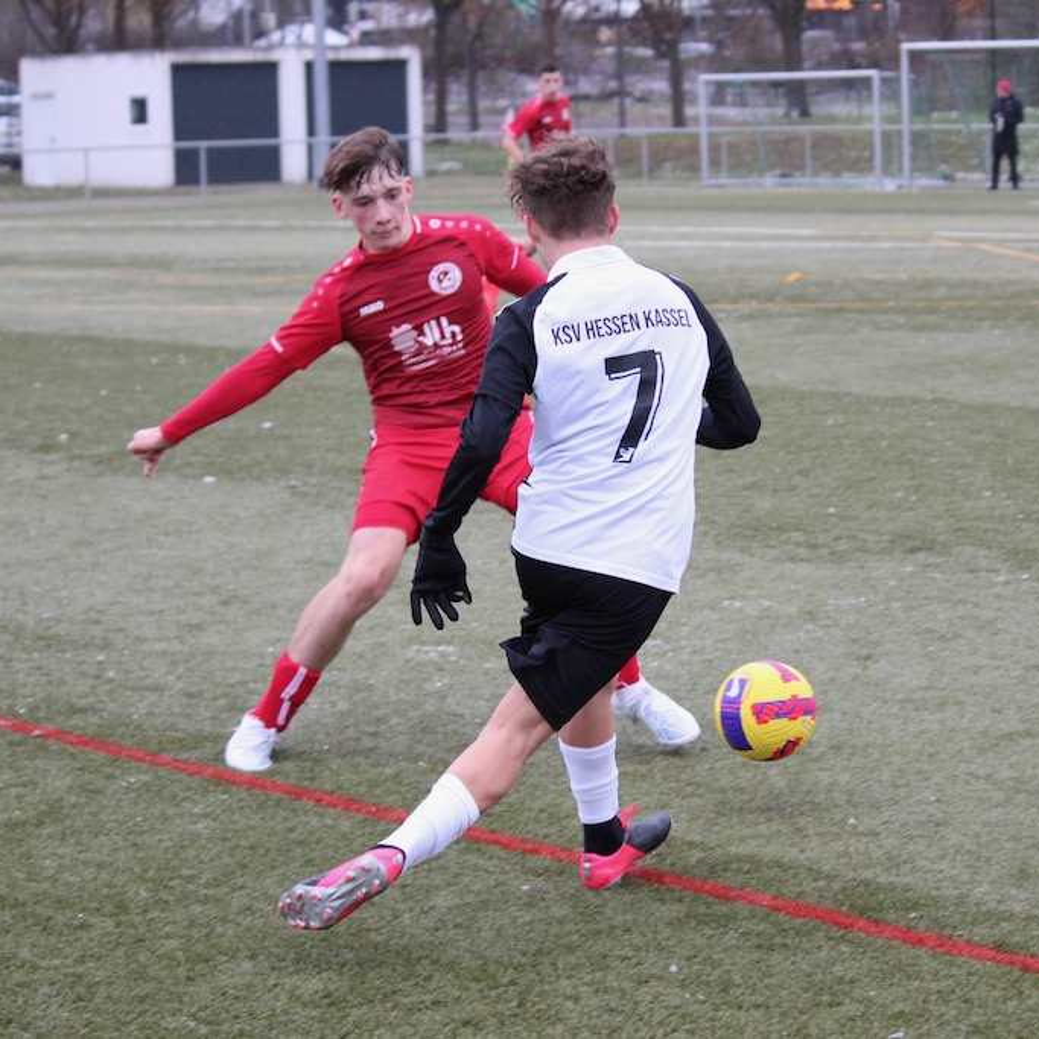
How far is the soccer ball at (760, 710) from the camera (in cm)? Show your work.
Edge pixels: (714, 710), (817, 710)
Real span ~ 28.4 cm
Span in the image = 817 - 714 = 103 px
Focal length ~ 1700 px
Depth = focal length * real span / span in the image = 1700 * 28.4 / 103 = 468.7 cm
